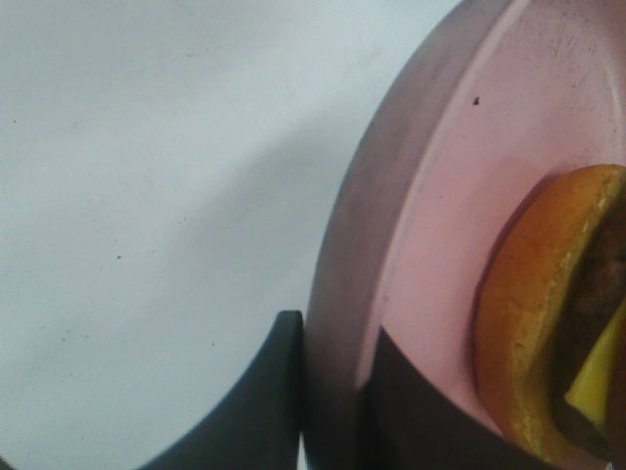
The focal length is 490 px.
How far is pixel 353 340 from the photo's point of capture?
0.082 meters

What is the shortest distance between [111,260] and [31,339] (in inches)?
1.96

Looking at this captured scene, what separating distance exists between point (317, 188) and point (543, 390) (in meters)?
0.221

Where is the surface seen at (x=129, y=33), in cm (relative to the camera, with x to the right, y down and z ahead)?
(-9.4, -9.4, 25.3)

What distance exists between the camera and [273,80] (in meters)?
0.311

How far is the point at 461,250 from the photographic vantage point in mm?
144

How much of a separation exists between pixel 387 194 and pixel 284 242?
0.812 ft

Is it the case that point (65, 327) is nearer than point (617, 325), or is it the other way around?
point (617, 325)

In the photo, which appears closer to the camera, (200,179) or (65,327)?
(65,327)

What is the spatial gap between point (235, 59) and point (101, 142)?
9.4 cm

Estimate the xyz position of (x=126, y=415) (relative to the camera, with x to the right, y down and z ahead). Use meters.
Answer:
(-0.100, 0.107, 0.265)

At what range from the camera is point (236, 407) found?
76mm

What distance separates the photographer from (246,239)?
0.307m

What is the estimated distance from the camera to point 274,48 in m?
0.310

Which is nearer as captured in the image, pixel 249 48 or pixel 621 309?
pixel 621 309

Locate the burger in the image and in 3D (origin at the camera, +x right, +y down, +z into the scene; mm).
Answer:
(533,324), at (63, 31, 140)

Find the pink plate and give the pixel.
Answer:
[441,195]

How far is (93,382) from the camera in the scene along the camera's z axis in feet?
0.830

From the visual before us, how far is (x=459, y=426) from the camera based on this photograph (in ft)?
0.229
